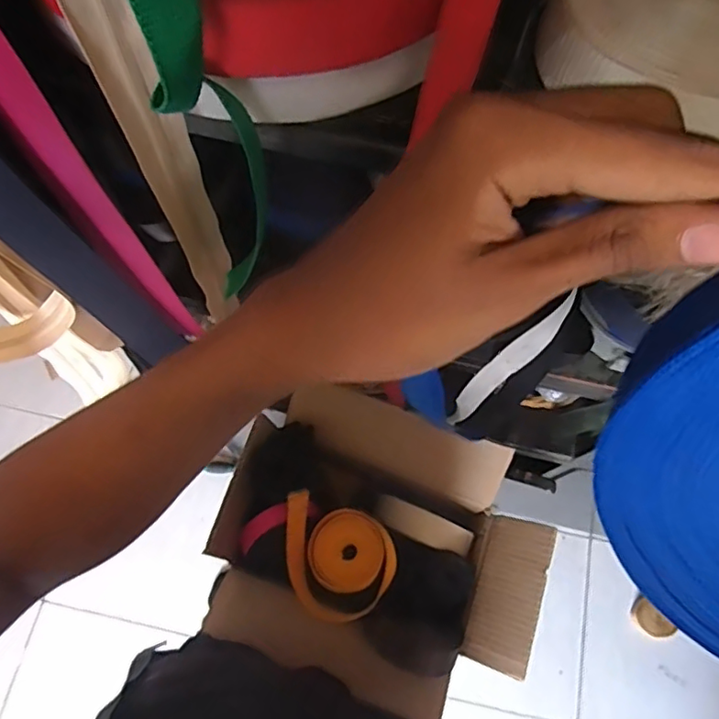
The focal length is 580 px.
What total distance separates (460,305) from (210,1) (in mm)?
155

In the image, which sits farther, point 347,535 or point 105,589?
point 105,589

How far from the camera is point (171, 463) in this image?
0.771 ft

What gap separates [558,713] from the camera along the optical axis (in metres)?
1.254

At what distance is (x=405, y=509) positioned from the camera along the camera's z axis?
0.767 meters

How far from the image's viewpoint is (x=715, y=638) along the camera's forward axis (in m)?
0.178

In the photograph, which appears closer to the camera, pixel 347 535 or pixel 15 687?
pixel 347 535

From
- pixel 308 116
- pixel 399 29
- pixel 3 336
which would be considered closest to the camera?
pixel 399 29

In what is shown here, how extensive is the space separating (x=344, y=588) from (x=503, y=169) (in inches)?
24.70

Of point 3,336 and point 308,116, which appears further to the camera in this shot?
point 3,336

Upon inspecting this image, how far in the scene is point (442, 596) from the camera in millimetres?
725

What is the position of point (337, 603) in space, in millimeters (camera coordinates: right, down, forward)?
(-25, 286, 683)

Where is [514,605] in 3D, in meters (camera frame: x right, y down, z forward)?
(0.181, 0.288, 0.683)

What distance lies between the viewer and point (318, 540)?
68.8cm

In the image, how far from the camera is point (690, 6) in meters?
0.268

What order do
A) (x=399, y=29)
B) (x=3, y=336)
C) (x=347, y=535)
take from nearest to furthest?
(x=399, y=29) < (x=3, y=336) < (x=347, y=535)

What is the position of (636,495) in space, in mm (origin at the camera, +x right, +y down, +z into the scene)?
(82, 40, 172)

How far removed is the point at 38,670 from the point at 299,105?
1.392 meters

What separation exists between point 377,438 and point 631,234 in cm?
63.7

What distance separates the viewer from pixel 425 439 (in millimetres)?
757

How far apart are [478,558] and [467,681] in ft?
2.427

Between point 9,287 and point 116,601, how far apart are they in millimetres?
1123

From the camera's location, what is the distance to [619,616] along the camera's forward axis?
1.277 m
